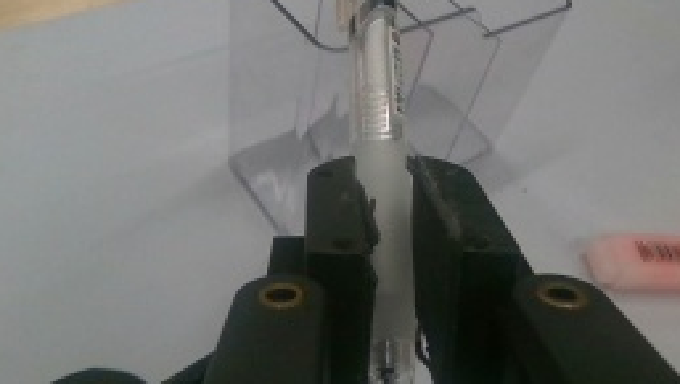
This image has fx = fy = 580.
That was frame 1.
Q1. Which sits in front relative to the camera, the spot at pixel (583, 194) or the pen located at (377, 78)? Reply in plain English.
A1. The pen located at (377, 78) is nearer.

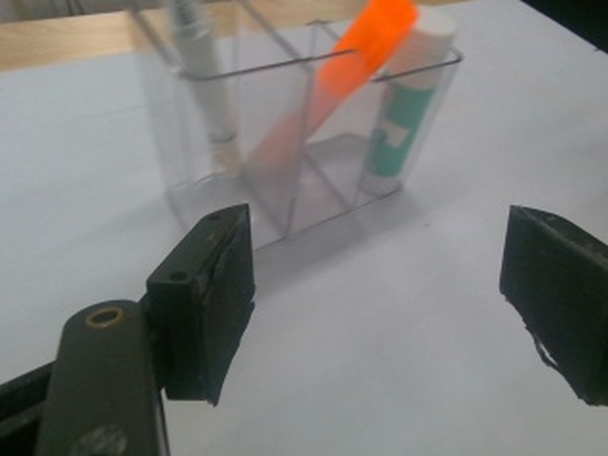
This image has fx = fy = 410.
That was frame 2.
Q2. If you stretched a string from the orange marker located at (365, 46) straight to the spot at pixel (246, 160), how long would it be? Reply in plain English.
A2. Roughly 6.2 cm.

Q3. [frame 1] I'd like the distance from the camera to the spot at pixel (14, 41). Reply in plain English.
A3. I'd estimate 29.8 cm.

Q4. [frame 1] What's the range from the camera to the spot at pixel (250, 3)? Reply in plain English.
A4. Close to 19.0 cm.

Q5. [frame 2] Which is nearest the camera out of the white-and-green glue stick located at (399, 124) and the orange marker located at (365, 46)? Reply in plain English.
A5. The orange marker sits closer.

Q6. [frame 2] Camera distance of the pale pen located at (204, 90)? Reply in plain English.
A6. Estimated at 12.3 cm.

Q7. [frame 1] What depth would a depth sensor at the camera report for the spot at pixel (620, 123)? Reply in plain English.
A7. About 33.2 cm.

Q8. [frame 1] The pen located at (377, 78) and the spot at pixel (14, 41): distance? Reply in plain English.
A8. About 25.9 cm apart.

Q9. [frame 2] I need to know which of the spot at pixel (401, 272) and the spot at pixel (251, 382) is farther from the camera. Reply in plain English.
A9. That's the spot at pixel (401, 272).

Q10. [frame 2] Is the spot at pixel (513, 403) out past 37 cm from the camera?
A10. No

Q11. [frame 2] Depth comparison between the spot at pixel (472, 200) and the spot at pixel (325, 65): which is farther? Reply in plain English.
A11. I'd go with the spot at pixel (472, 200).

